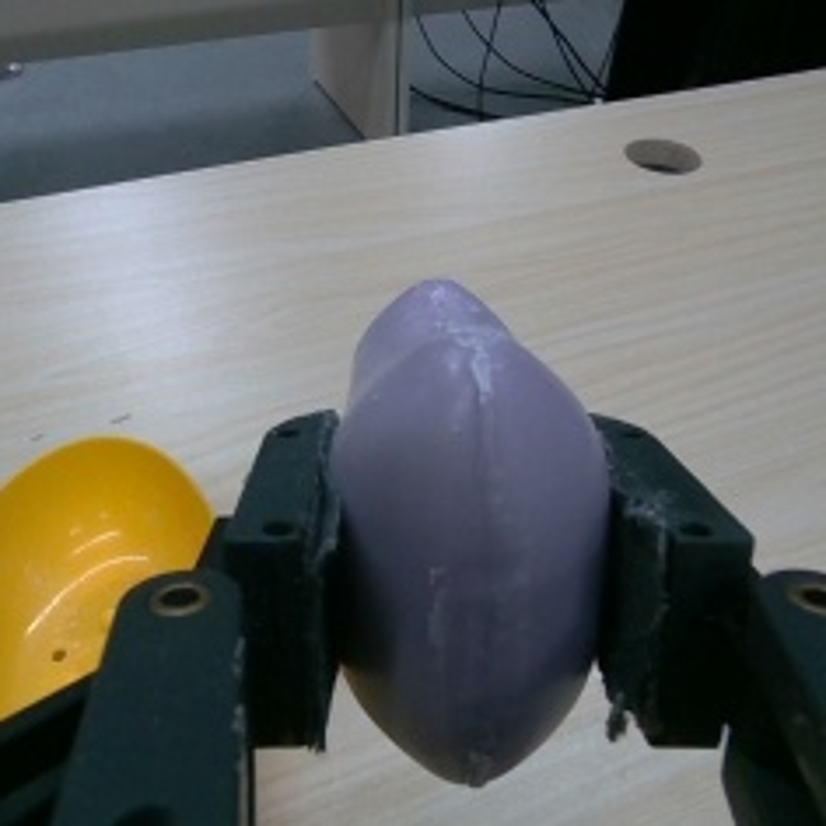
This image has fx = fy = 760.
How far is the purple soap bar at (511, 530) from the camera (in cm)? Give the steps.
Physical size ≈ 2.8 cm
Edges: (351, 538), (603, 526)
Apparent size = sqrt((603 - 351)^2 + (538 - 526)^2) = 252 px
Depth = focal length * physical size / apparent size = 760 * 2.8 / 252 = 8.4 cm
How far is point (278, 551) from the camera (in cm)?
7.5
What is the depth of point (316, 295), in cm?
38.9
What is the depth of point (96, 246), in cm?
41.5
